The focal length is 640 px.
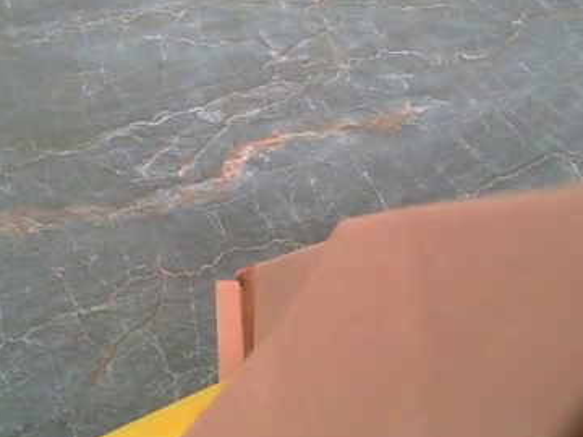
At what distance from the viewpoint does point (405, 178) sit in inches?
9.04

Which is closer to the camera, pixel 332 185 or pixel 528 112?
pixel 332 185

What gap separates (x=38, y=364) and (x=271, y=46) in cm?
16.5

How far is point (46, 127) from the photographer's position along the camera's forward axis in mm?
227

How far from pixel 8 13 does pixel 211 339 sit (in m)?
0.183

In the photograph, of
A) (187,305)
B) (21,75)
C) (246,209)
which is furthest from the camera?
(21,75)

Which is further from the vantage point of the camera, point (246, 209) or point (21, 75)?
point (21, 75)

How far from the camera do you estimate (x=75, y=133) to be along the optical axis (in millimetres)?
226

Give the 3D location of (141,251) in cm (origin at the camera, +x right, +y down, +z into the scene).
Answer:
(-4.7, 1.0, 19.7)

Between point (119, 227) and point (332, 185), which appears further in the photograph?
point (332, 185)

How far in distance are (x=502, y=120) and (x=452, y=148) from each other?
30mm

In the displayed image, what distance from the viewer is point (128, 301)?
185 mm

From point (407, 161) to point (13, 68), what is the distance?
0.158 meters

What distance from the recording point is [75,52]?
10.10 inches

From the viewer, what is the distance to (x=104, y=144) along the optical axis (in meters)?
0.224

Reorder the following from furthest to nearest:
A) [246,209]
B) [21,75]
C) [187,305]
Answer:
[21,75], [246,209], [187,305]

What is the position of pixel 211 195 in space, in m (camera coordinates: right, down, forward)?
(-0.027, -0.008, 0.215)

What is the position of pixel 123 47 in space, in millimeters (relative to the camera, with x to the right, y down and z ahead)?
(-71, -72, 261)

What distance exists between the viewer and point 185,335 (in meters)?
0.180

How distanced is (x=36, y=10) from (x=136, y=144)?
0.099 m

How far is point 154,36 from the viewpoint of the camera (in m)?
0.269

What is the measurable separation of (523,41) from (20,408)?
25.8cm

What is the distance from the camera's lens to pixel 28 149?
219 mm
